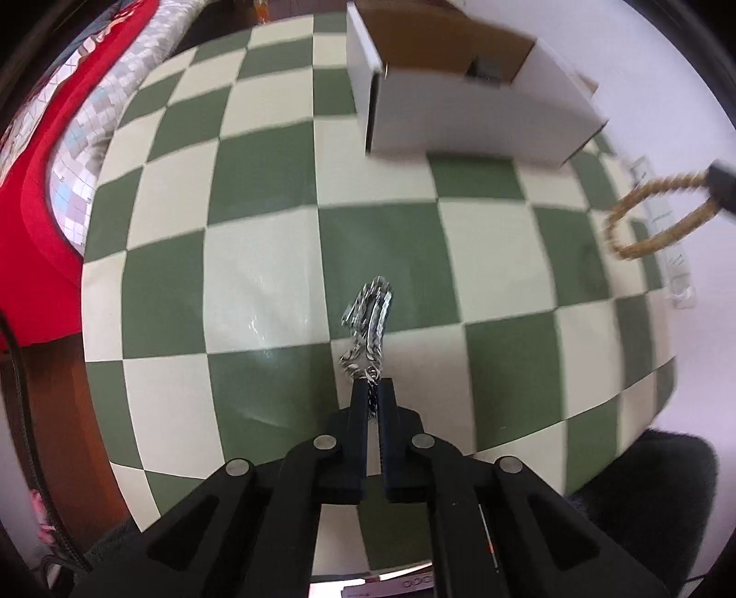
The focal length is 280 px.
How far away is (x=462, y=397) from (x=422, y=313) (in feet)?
0.18

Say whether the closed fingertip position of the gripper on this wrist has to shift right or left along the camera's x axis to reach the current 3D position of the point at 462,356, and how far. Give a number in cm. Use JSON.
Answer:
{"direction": "right", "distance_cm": 5.3}

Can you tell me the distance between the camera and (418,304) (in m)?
0.16

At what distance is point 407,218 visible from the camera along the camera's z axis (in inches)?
6.40

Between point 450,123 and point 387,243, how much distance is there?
0.289ft

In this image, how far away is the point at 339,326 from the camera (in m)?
0.15

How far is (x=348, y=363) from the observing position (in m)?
0.15

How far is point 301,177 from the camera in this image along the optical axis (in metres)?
0.16

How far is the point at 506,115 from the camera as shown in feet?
0.43

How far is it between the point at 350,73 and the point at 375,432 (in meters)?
0.27

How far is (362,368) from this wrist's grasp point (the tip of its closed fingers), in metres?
0.02

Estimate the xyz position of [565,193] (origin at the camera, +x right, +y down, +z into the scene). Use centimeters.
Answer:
(16.4, -10.0, 18.0)

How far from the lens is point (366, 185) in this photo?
6.44 inches

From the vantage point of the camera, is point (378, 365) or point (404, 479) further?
point (378, 365)

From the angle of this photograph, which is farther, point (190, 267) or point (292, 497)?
point (190, 267)

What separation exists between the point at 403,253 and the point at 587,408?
17.9 centimetres

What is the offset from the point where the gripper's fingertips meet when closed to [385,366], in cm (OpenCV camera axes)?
(0.8, -0.6, 1.9)

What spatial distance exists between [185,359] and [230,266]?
0.205 ft

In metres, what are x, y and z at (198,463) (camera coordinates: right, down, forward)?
(-0.106, 0.094, 0.132)

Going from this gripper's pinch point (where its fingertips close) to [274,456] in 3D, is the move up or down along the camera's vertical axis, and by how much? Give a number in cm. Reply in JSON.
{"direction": "down", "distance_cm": 4.7}

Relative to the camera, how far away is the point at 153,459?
12.8cm

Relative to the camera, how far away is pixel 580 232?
0.18m

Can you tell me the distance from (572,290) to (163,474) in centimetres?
31.5

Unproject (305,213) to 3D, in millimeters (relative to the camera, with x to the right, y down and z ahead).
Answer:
(-39, -59, 158)

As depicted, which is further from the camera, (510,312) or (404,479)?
(510,312)
